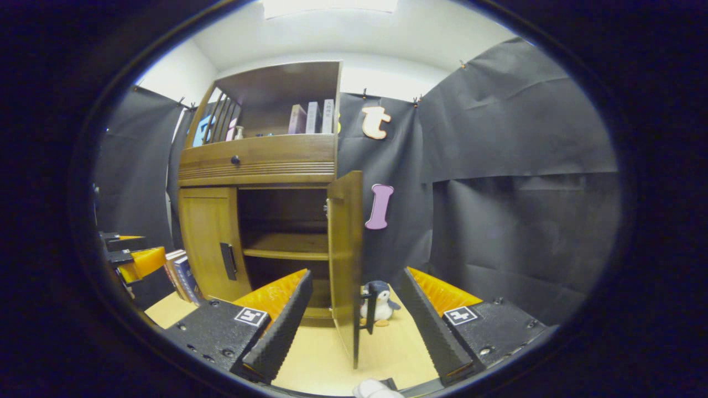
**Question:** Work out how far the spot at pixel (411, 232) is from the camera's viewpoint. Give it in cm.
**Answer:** About 110.7 centimetres.

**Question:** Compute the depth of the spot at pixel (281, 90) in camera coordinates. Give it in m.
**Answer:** Around 0.645 metres.

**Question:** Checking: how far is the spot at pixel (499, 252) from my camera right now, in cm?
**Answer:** Roughly 49.9 centimetres from the viewpoint.

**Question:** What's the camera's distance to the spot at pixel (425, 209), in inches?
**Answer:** It's 44.0 inches away.

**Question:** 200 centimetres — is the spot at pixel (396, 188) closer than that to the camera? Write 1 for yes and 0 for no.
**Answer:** 1

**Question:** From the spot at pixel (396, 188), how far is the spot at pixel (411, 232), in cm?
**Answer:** They're about 34.4 centimetres apart.

